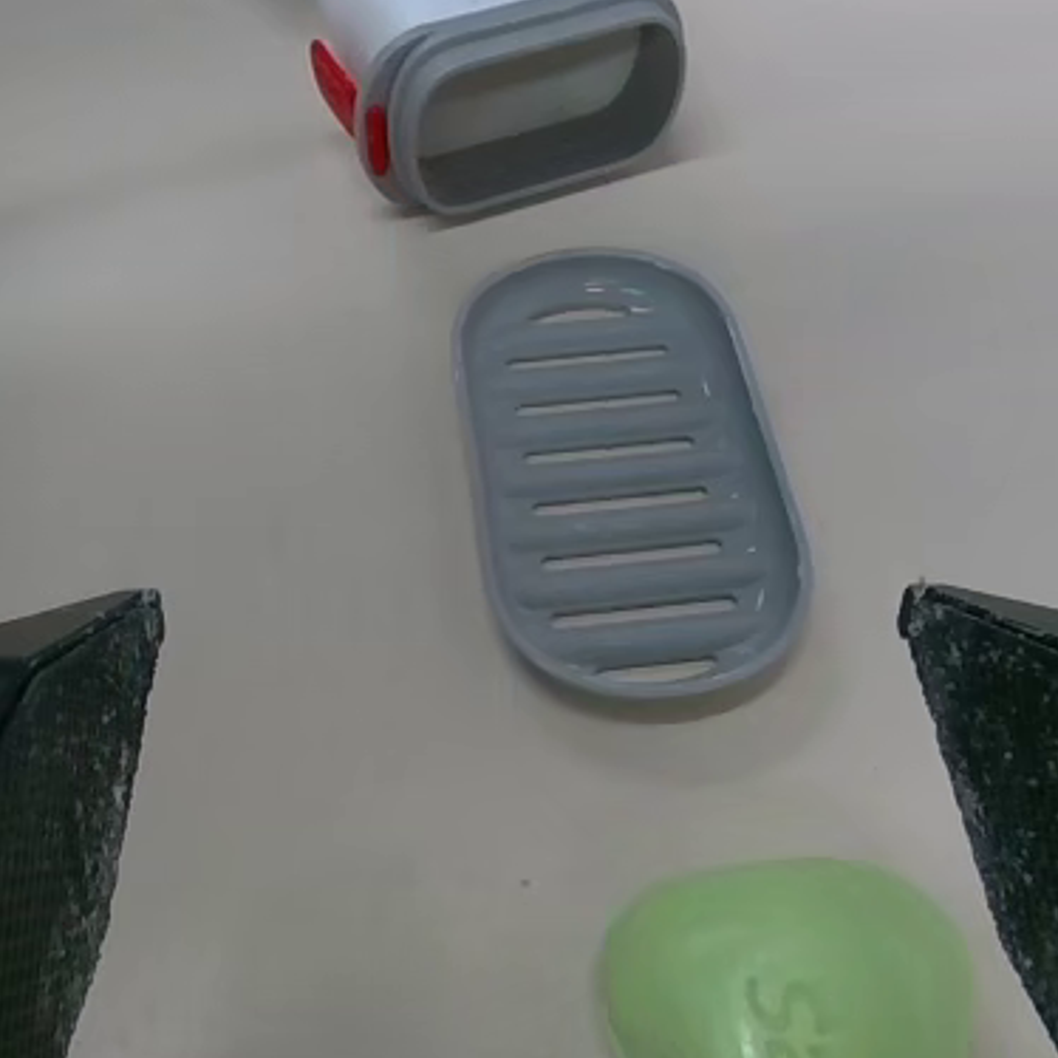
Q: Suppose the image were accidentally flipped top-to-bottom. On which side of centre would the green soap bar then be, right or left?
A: right
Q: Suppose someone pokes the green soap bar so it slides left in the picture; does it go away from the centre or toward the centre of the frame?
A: toward the centre
